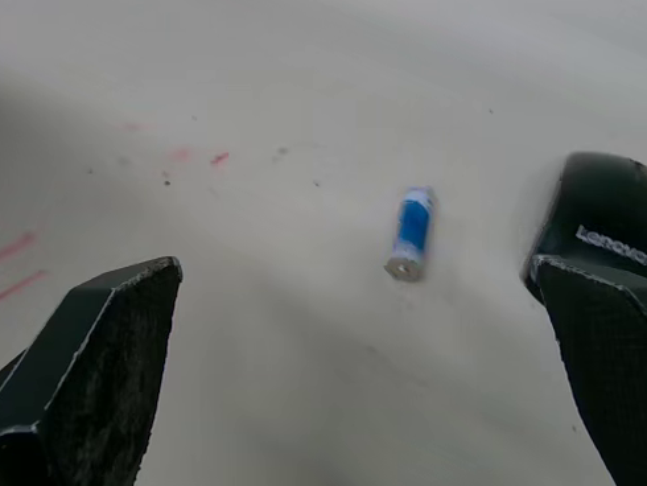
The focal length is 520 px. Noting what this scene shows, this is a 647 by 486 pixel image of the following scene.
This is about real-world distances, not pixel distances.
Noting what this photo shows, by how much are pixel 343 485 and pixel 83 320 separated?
102 millimetres

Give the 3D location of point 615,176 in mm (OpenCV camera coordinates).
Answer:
(119, -27, 214)

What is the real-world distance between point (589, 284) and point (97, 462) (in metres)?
0.078

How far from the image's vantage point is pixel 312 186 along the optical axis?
0.776ft

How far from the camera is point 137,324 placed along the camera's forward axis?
0.258 feet

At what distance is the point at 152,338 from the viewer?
86mm

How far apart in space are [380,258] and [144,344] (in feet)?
0.453

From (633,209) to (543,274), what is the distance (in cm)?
12.5

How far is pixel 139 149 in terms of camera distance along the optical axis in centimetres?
24.8

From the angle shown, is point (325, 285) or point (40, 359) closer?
point (40, 359)

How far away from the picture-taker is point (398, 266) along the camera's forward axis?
20.2 cm

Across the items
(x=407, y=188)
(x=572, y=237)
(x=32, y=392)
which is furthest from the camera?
(x=407, y=188)

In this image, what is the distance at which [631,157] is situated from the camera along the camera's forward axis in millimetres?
263

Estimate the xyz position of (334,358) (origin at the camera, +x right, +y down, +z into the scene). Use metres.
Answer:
(0.003, 0.039, 0.176)

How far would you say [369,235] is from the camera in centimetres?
21.6

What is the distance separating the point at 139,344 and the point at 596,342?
0.236ft

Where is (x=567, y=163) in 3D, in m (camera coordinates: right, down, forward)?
(0.108, -0.036, 0.233)

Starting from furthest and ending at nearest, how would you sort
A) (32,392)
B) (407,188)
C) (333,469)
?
(407,188), (333,469), (32,392)

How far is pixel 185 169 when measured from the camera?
241 millimetres

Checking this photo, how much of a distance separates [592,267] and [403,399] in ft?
0.290

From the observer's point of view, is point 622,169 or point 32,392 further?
point 622,169

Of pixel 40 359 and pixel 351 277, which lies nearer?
pixel 40 359

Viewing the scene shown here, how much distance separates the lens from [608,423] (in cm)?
8.1
